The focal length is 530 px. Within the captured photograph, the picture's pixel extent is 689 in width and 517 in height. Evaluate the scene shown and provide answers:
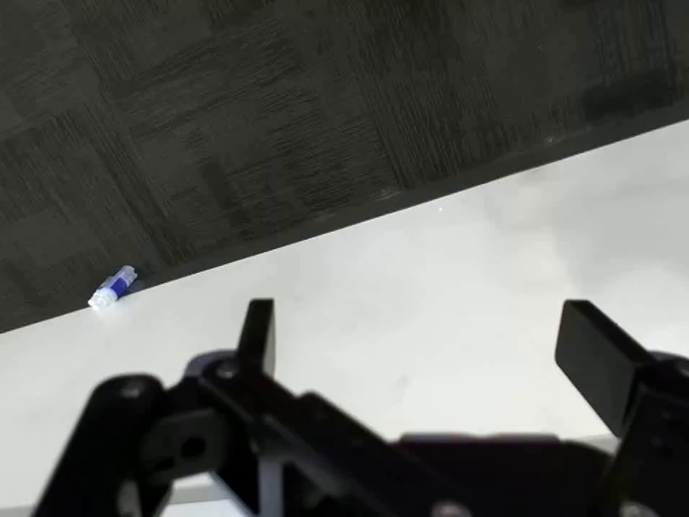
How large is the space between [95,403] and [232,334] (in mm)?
937

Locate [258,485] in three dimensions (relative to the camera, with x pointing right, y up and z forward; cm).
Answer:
(-1.7, -4.4, 10.1)

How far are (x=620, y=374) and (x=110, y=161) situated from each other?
1518mm

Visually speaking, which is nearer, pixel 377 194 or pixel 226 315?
pixel 226 315

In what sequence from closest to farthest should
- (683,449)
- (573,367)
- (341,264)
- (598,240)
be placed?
(683,449) < (573,367) < (598,240) < (341,264)

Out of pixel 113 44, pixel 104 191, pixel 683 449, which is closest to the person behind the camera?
pixel 683 449

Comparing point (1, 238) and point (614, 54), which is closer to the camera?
point (614, 54)

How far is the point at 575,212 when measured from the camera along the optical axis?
2.952ft

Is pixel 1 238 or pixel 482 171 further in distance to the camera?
pixel 1 238

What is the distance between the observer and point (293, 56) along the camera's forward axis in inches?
47.33

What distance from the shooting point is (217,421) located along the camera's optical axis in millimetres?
111

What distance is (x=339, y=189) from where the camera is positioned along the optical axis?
1.36 metres

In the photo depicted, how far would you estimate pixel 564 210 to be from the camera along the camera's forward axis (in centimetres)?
91.9

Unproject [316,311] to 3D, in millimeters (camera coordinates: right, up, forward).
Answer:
(-53, -98, 962)

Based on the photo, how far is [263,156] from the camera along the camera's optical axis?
1347mm

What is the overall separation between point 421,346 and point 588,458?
673mm

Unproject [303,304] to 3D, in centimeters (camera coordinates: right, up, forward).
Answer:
(-8.0, -8.9, 100.3)

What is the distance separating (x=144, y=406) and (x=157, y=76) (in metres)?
1.34

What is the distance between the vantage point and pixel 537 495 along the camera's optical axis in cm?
8.5

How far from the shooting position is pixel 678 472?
0.269ft

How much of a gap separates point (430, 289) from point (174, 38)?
33.84 inches

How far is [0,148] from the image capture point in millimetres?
1474

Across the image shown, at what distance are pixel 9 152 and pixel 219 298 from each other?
848 millimetres
